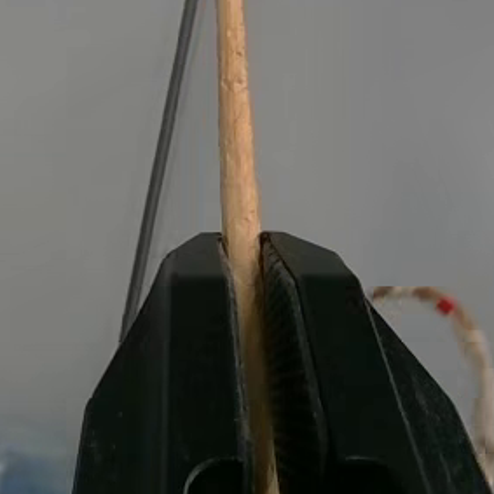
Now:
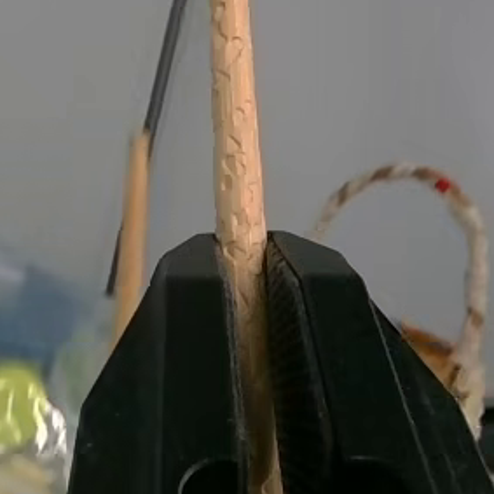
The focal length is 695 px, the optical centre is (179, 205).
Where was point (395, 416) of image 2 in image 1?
on the gripper
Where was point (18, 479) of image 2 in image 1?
out of view
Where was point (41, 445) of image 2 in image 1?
out of view
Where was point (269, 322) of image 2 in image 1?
on the gripper
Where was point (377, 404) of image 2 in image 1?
on the gripper
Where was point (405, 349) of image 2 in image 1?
on the gripper
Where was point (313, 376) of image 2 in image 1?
on the gripper
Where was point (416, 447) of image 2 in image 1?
on the gripper
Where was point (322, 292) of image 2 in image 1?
on the gripper
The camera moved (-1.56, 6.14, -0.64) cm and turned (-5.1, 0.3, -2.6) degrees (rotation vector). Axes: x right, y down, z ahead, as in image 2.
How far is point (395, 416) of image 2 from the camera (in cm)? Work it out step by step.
In image 1: it moves with the camera, so can't triangulate
Depth: about 6.2 cm
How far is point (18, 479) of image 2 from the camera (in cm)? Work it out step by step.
In image 1: out of view, so can't triangulate
Depth: about 28.5 cm
